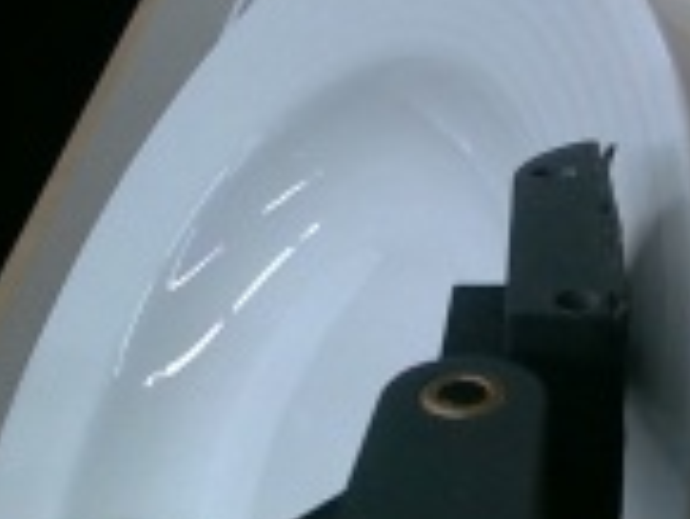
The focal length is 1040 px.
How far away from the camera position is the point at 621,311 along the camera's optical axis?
0.07 m

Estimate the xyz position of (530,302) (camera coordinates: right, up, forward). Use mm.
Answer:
(14, -3, 76)

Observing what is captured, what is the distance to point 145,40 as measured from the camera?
2.103ft

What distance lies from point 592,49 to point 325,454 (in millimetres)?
109

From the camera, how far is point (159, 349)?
0.792ft

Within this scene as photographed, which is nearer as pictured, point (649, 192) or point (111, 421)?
point (649, 192)

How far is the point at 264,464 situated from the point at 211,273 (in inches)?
1.70

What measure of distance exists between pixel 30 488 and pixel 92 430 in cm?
1.6

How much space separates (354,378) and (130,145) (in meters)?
0.37

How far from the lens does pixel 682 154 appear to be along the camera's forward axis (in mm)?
92

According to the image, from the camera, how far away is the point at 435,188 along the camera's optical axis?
199 mm

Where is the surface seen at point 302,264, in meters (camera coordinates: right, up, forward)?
(-0.008, -0.001, 0.229)

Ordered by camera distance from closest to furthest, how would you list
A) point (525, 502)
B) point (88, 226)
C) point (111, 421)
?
point (525, 502)
point (111, 421)
point (88, 226)

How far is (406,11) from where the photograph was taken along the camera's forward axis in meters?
0.19

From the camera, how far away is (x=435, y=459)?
65 mm

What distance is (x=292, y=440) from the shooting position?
0.724ft

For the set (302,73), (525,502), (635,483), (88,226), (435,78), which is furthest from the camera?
(88,226)

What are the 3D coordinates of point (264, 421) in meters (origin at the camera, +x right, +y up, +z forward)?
(-0.016, -0.033, 0.229)

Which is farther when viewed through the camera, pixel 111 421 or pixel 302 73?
pixel 111 421

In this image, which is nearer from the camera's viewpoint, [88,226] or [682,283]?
[682,283]

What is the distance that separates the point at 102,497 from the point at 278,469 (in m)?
0.04

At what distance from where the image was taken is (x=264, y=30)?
229mm
